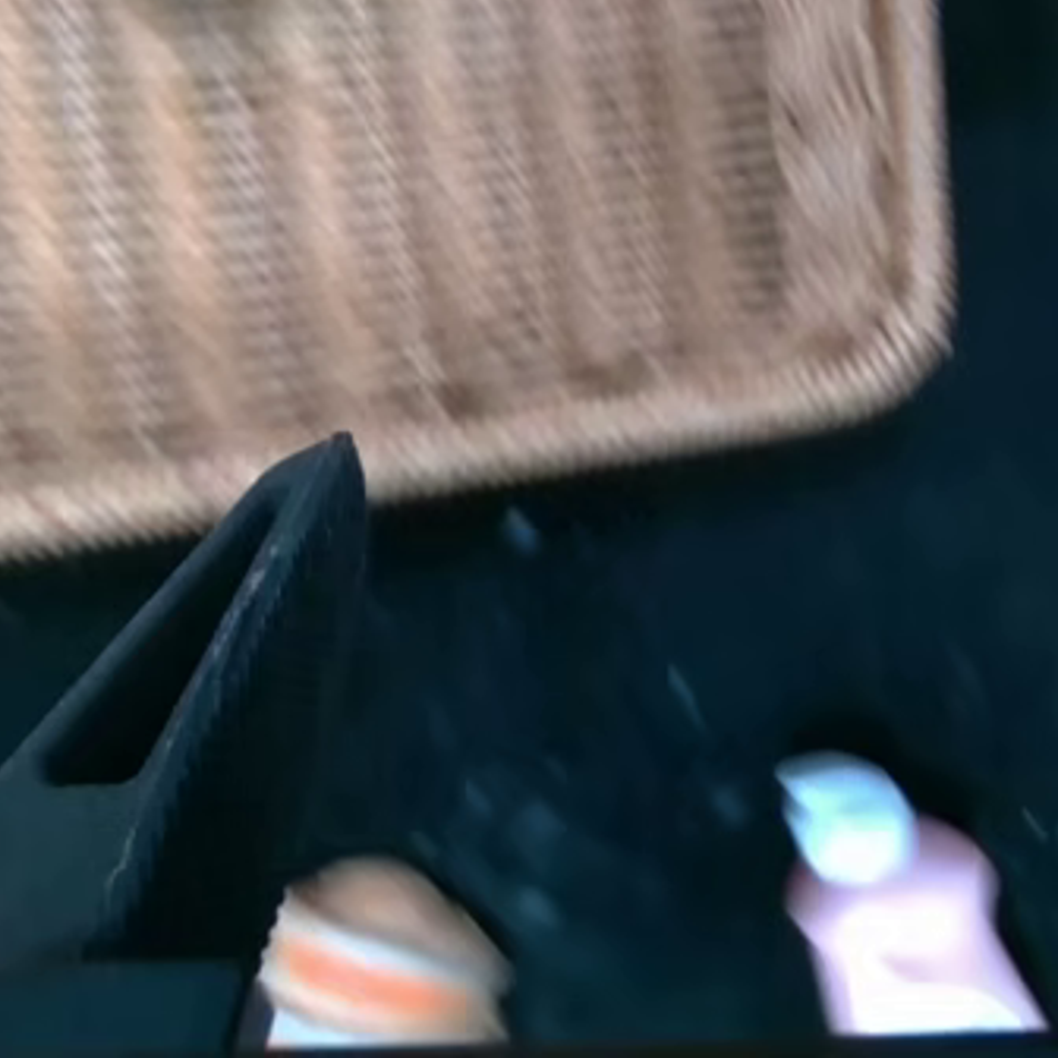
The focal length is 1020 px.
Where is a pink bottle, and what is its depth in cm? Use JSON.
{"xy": [895, 880], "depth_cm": 24.9}
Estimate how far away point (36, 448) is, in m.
0.22
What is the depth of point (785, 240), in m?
0.24
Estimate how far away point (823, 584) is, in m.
0.27
